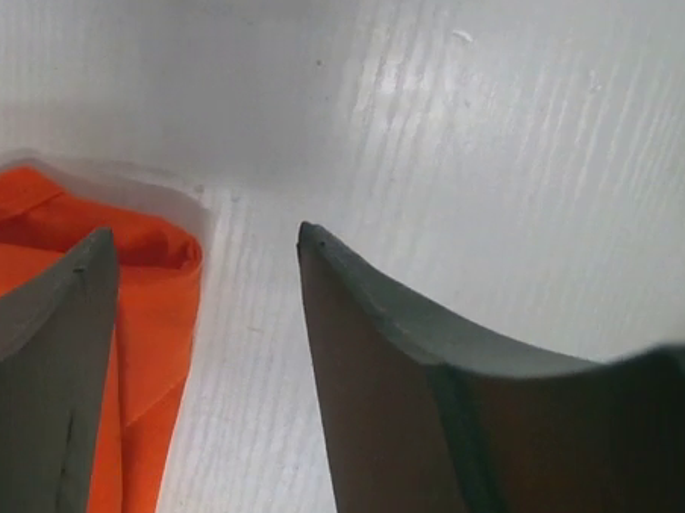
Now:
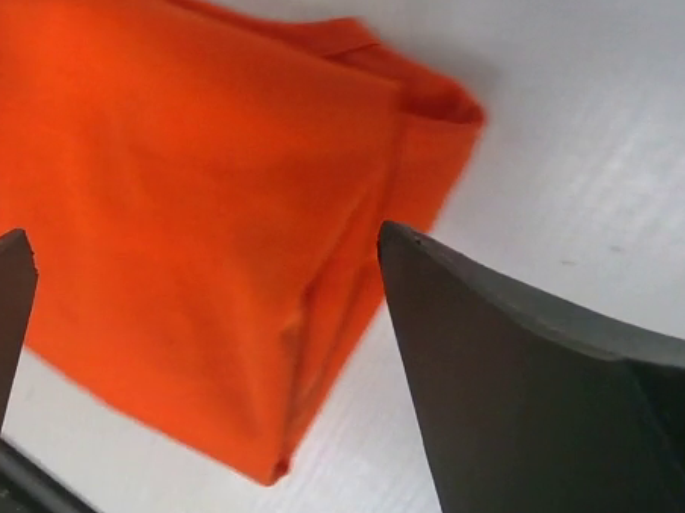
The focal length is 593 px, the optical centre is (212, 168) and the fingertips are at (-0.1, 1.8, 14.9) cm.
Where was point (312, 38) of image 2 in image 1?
out of view
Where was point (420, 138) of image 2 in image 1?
[138, 290]
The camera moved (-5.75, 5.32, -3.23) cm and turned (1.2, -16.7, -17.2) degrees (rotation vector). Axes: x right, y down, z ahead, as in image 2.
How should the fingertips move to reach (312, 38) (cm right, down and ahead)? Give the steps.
In image 1: out of view, so can't triangulate
Estimated depth ≈ 23.8 cm
Right of the camera = (x − centre x) × depth / focal length = (312 − 212) × 23.8 / 593 = 4.0 cm
Down from the camera = (y − centre y) × depth / focal length = (38 − 168) × 23.8 / 593 = -5.2 cm
Offset = (right, down, depth) − fingertips = (4.0, -5.2, 23.8) − (-0.1, 1.8, 14.9) = (4.1, -7.0, 8.9) cm
Between the fingers? no
